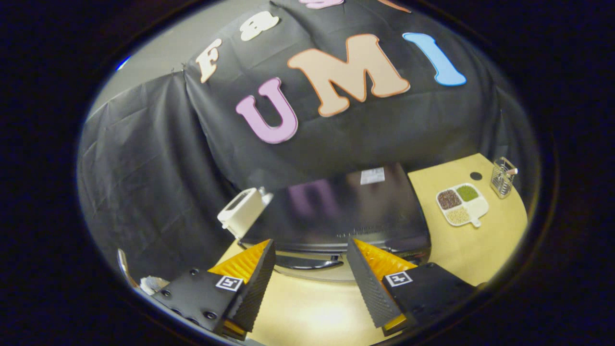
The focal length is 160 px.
- The white boxy appliance at (x=240, y=209) is how far from the camera, in centimeters? Just the number.
= 53.8
- Range to the spot at pixel (x=349, y=165), in centimeters? Just the number.
= 64.4
- The spot at pixel (x=297, y=131): less than 100 cm from camera?
= yes
- Camera-to-spot at pixel (x=266, y=184) range, in centimeters? Just the number.
= 84.4
- please estimate depth for the spot at pixel (x=287, y=214)
[centimeters] Just the number.
= 29.7
- What's the distance to the spot at pixel (x=306, y=290) from the camera position, in centimeters? Just the number.
= 28.5
